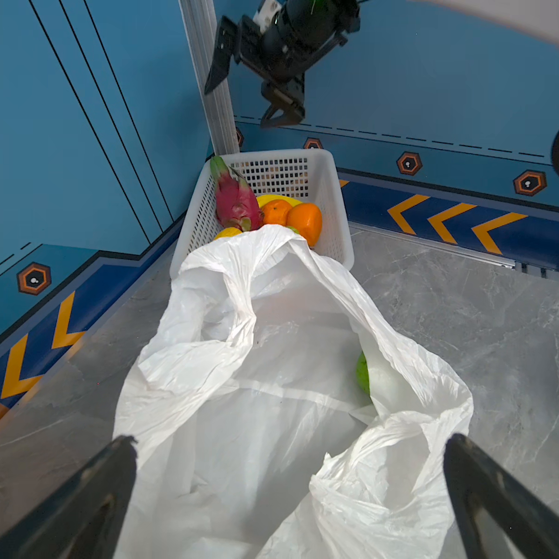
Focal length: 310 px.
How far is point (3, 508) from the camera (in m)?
0.364
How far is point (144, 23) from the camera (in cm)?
50.8
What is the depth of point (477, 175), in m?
0.552
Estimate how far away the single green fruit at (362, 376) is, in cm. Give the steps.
Physical span ~ 4.9 cm
Edge pixels: (360, 354), (364, 392)
Apparent span = sqrt((364 - 360)**2 + (392 - 354)**2) = 38 px
Distance = focal length * physical span / apparent span = 310 * 4.9 / 38 = 40.0 cm
